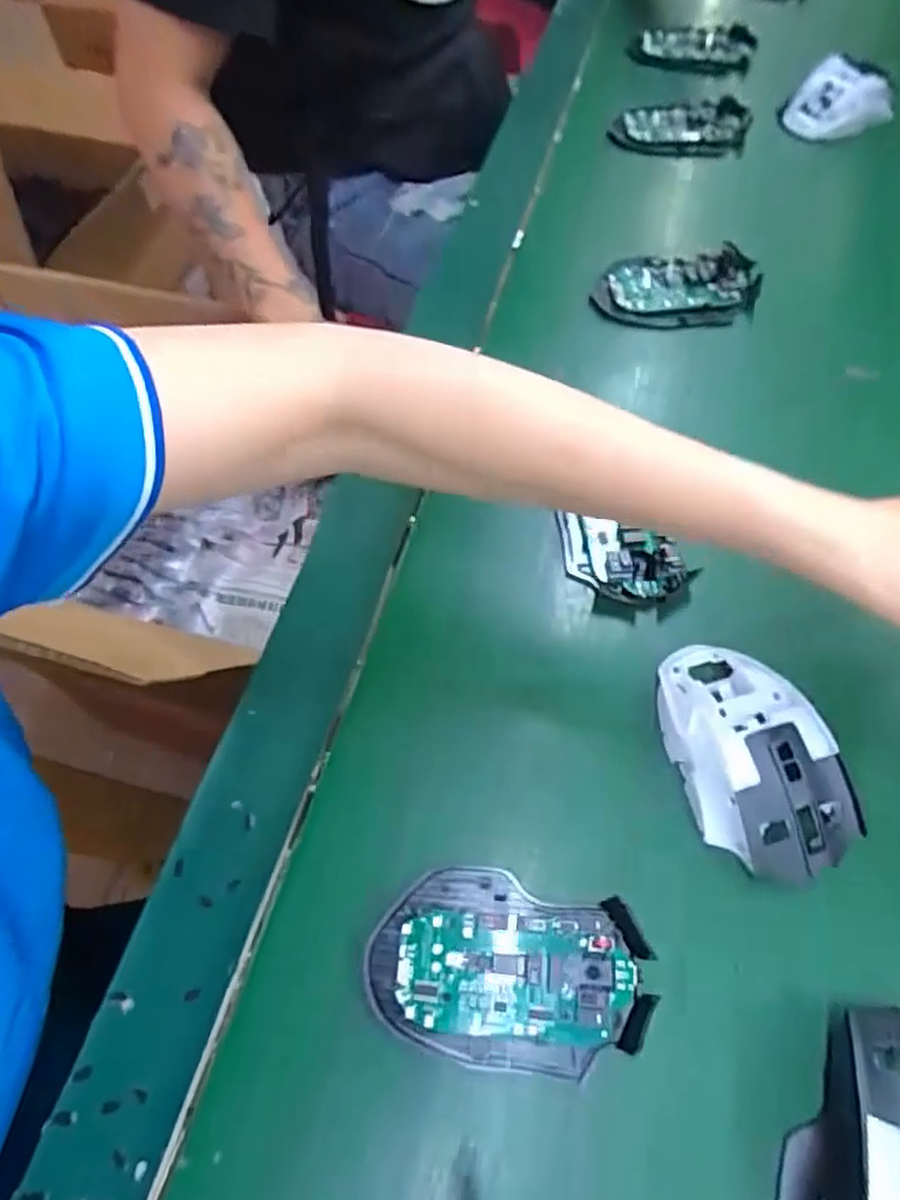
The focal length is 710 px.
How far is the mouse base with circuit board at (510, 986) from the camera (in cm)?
30.0
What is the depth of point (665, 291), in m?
0.51
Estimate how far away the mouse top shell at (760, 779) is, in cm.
33.0
